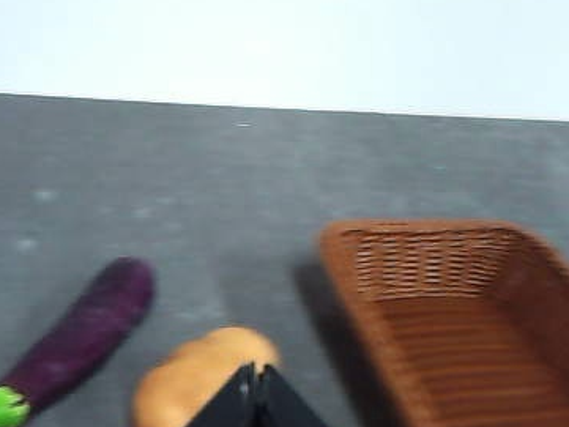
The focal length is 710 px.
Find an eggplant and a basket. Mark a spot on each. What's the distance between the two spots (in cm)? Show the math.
Eggplant: at (95, 325), depth ≈ 43.7 cm
Basket: at (539, 412), depth ≈ 49.1 cm
Difference in the image plane ≈ 29.9 cm
Depth difference = 49.1 - 43.7 = 5.4 cm
Distance = sqrt(difference in the image plane^2 + depth difference^2) = sqrt(29.9^2 + 5.4^2) = 30.4 cm
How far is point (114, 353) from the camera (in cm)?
46.7
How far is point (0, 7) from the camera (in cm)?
69.4
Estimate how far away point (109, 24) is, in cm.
73.3
